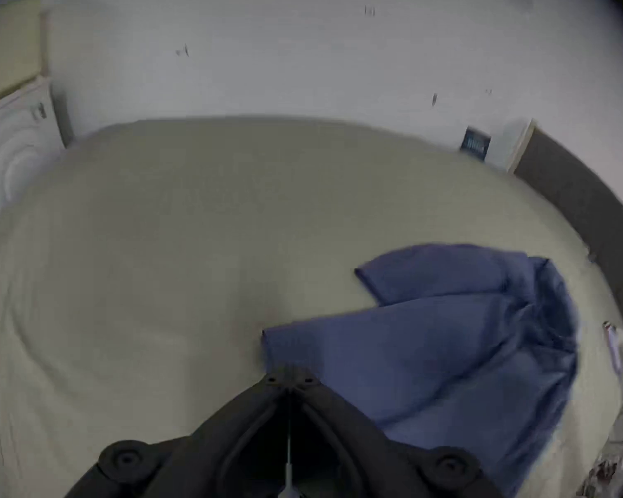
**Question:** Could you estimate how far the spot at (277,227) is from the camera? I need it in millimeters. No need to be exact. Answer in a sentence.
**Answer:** It's about 278 millimetres away.

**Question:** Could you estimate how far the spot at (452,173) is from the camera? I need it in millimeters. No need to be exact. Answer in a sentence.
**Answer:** It's about 571 millimetres away.

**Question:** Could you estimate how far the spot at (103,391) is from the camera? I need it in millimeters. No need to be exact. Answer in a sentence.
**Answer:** It's about 113 millimetres away.

